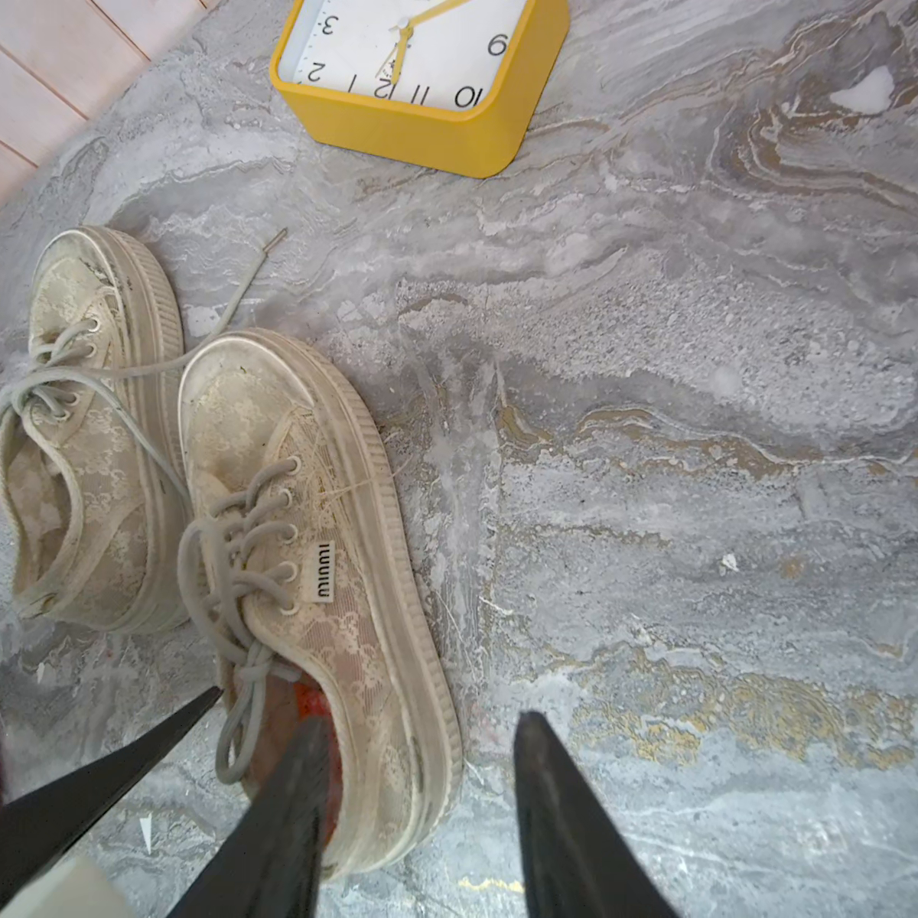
The off-center distance of the shoe at (310, 610) from the gripper centerline is 51 mm to the left.
To be level with the shoe at (310, 610), the gripper must still advance 107 mm.
